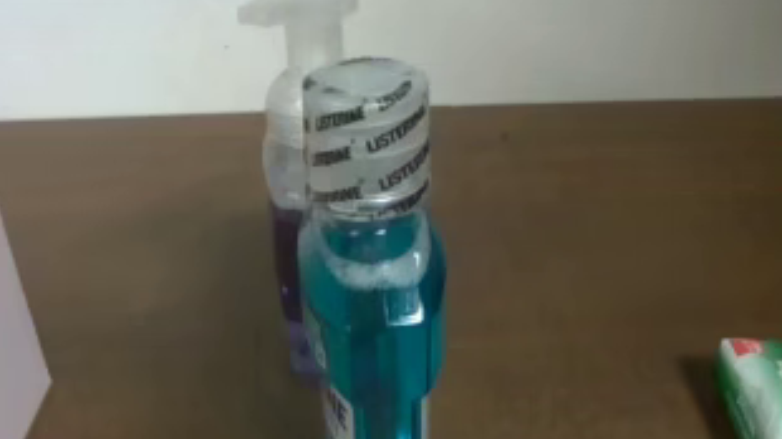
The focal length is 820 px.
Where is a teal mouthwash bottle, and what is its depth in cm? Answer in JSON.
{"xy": [369, 243], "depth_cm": 20.4}
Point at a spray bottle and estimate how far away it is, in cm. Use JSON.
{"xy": [309, 3], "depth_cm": 59.6}
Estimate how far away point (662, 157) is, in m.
0.57
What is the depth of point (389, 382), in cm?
21.2
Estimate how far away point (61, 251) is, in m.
0.46
